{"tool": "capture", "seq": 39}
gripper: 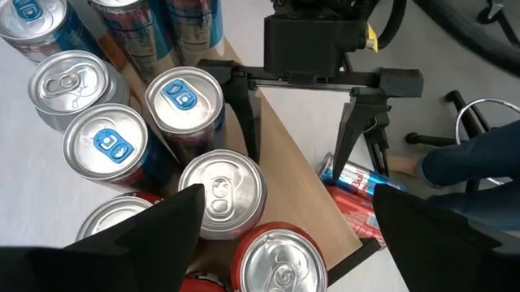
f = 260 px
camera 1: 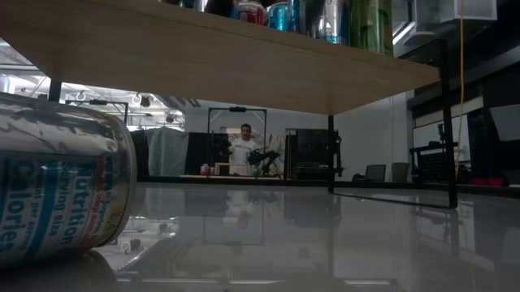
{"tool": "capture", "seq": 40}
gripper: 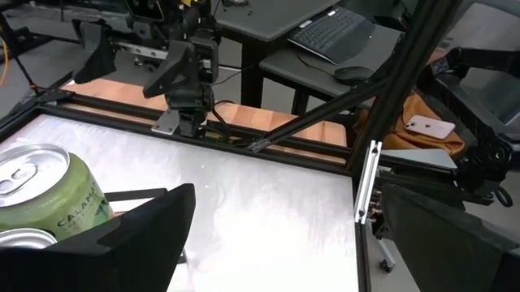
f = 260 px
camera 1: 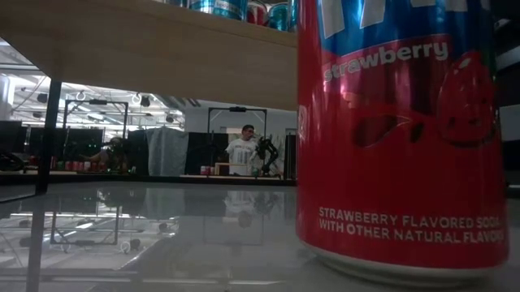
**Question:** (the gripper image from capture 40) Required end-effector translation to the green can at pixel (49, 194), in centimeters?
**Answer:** Left 14.6 cm, then down 2.9 cm, then forward 4.8 cm.

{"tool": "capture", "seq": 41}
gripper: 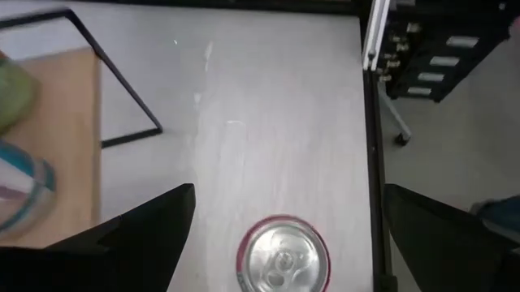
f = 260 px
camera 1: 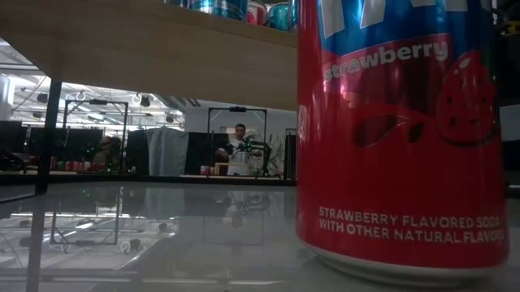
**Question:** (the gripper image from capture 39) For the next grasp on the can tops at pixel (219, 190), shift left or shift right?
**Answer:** Left.

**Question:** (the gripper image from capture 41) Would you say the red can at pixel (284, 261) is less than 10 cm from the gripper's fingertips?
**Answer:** Yes.

